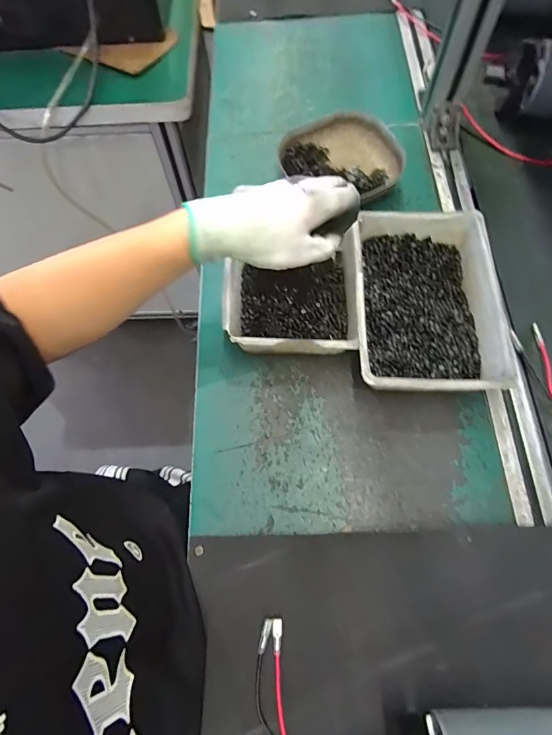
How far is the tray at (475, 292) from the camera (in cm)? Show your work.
Opposite edges: (434, 213), (434, 392)
Actual size ≈ 18.8 cm
Size in pixels = 392 − 213 = 179 px
Focal length ≈ 410 px
Depth = focal length × actual size / size in pixels = 410 × 18.8 / 179 = 43.1 cm
